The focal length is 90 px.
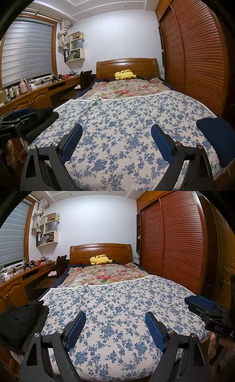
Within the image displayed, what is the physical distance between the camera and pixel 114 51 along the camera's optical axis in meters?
1.85

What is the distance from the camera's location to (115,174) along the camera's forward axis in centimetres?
15.1

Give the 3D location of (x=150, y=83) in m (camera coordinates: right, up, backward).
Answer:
(0.505, 0.257, -1.322)

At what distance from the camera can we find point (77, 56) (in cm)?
183.8

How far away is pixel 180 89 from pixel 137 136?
106.6cm

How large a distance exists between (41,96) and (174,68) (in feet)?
6.49

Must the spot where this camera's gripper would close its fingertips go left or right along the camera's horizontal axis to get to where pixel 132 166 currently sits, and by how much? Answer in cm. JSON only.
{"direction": "right", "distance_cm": 3.3}

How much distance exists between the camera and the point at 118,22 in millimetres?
1598

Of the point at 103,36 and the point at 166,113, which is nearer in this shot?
the point at 166,113

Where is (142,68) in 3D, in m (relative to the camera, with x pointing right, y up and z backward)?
(0.522, 0.655, -1.756)

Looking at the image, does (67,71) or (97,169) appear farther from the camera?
(67,71)

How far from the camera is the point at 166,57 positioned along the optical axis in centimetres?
135.2

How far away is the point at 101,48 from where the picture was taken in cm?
186.5

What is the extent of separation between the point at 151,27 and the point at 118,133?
228.9 centimetres

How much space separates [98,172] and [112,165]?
0.131ft

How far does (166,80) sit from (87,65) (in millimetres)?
1783

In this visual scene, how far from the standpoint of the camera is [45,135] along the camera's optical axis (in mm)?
267

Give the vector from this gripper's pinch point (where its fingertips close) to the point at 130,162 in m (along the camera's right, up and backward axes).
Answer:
(0.033, -0.115, -0.053)

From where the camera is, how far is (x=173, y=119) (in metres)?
0.35

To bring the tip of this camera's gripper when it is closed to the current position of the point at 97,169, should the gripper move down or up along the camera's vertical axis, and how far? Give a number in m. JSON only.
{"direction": "down", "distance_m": 0.125}

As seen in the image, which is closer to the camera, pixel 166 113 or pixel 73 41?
pixel 166 113

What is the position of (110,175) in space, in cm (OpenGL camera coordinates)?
(-1.4, -16.5, -14.8)

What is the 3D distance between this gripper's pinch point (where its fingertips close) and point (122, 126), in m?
0.24

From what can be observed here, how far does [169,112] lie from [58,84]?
1766 millimetres

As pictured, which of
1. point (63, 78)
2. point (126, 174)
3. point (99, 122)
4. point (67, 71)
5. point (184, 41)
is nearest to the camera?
point (126, 174)

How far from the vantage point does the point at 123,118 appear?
419 millimetres

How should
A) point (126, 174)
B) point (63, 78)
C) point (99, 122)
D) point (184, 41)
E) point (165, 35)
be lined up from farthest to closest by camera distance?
point (63, 78), point (165, 35), point (184, 41), point (99, 122), point (126, 174)
